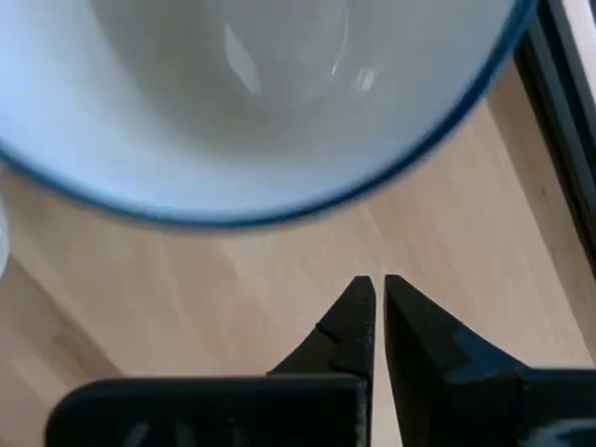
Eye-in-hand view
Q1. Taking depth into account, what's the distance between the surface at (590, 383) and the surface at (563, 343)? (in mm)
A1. 198mm

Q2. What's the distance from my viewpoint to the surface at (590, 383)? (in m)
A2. 0.032m

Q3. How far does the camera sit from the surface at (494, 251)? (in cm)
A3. 17.5cm

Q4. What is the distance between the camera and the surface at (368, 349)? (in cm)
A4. 6.6cm

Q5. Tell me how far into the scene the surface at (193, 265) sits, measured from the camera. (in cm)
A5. 17.5cm

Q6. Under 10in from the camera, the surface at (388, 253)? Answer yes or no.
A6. Yes

